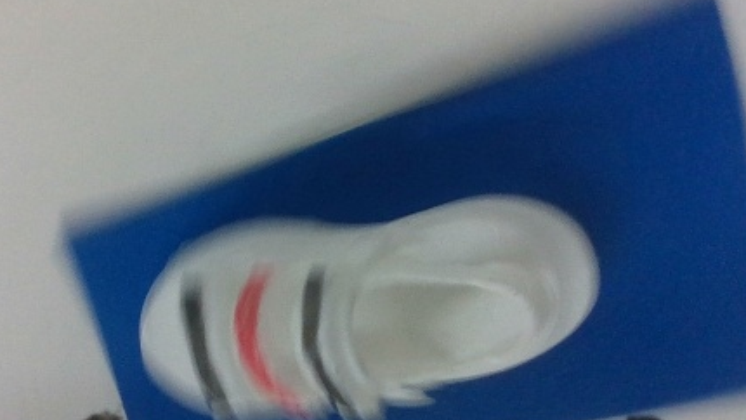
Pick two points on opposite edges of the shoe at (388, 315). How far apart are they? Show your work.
Actual span ≈ 13.5 cm
Endpoints: (141, 344), (598, 291)
Span in pixels = sqrt((598 - 141)^2 + (344 - 291)^2) = 460 px
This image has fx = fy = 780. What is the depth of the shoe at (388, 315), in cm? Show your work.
Depth = focal length * actual span / span in pixels = 780 * 13.5 / 460 = 22.9 cm
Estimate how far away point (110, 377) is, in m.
0.26
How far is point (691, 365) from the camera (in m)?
0.21
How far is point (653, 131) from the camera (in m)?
0.20
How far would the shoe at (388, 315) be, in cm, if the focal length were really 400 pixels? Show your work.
Depth = focal length * actual span / span in pixels = 400 * 13.5 / 460 = 11.7 cm
